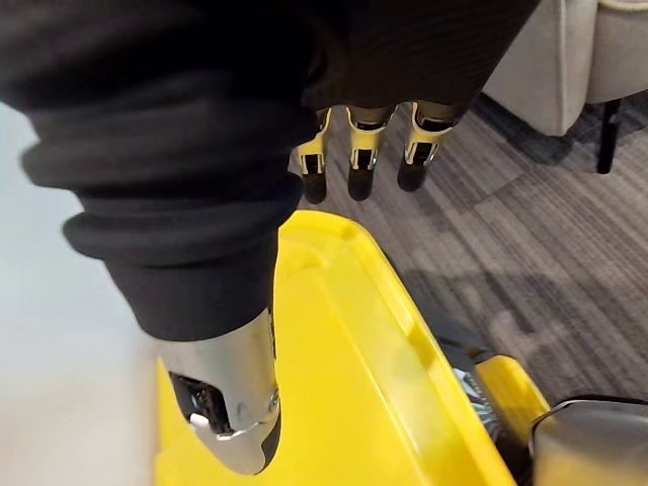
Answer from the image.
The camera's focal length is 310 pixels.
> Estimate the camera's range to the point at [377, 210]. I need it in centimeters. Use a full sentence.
The point at [377, 210] has a depth from the camera of 70.6 centimeters.
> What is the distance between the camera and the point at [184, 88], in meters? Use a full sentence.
From the lens, the point at [184, 88] is about 0.040 meters away.
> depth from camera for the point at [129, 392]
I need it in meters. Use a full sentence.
In camera coordinates, the point at [129, 392] has a depth of 0.339 meters.
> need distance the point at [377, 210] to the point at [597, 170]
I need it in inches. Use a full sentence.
The direct distance between the point at [377, 210] and the point at [597, 170] works out to 15.3 inches.
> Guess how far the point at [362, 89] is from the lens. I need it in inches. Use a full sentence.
The camera is separated from the point at [362, 89] by 2.7 inches.
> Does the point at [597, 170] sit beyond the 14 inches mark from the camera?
yes
